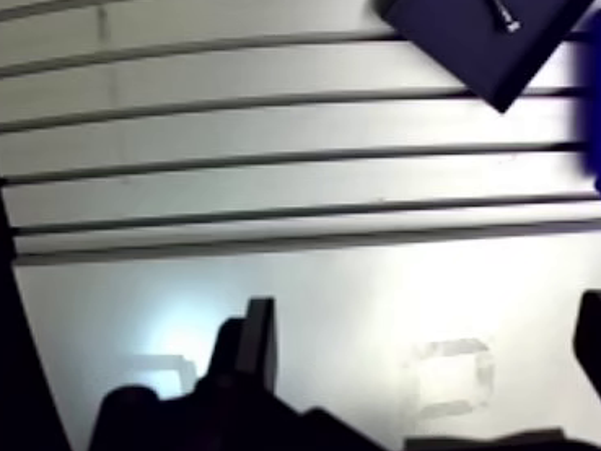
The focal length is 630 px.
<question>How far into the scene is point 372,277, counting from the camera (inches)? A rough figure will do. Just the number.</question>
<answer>22</answer>
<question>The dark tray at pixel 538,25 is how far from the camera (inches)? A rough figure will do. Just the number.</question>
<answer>19</answer>
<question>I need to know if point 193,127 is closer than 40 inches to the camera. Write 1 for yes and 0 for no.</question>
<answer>1</answer>
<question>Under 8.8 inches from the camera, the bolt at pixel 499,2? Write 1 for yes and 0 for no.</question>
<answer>0</answer>
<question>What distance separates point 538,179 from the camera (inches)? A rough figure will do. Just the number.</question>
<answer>21</answer>
